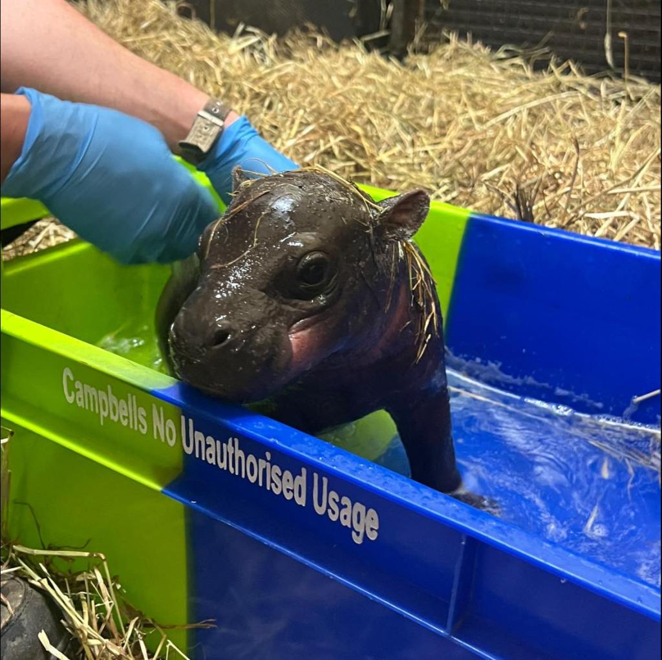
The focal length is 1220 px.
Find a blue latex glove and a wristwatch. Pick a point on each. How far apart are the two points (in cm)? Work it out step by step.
Blue latex glove: pixel (243, 156), depth: about 112.7 cm
Wristwatch: pixel (203, 132), depth: about 116.5 cm
Gap in the image plane: about 4.9 cm
Depth gap = 116.5 - 112.7 = 3.8 cm
Total distance = sqrt(gap in the image plane^2 + depth gap^2) = sqrt(4.9^2 + 3.8^2) = 6.2 cm
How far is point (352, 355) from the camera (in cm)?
91.6
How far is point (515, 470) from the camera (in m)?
1.188
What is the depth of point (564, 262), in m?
1.214
